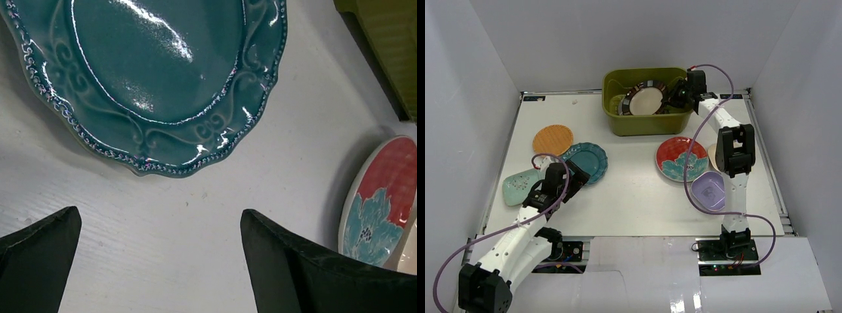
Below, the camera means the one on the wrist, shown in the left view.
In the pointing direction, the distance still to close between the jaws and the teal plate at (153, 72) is 4 inches.
